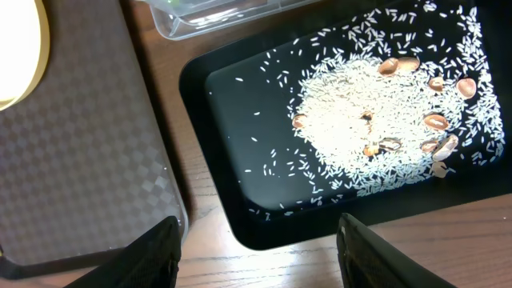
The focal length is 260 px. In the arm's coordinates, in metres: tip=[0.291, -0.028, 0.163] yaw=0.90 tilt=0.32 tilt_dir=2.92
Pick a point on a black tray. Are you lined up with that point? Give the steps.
Black tray: pixel (239, 120)
Where the gripper would land: (278, 153)
Gap right in the picture ~ -0.040 m
Gap up in the picture ~ 0.032 m
Picture right, in the arm's axes = (cos(yaw), sin(yaw)) = (cos(0.90), sin(0.90)) = (0.622, 0.783)
Picture up, in the arm's axes = (-sin(yaw), cos(yaw)) = (-0.783, 0.622)
Move = gap right * picture right + gap up * picture up = -0.040 * (0.622, 0.783) + 0.032 * (-0.783, 0.622) = (-0.050, -0.011) m
Goal = tip + move = (0.291, -0.028) + (-0.050, -0.011) = (0.241, -0.039) m
Distance to move = sqrt((-0.050)**2 + (-0.011)**2) = 0.051 m
Lined up (within 0.02 m)? 0.051 >= 0.02, so no
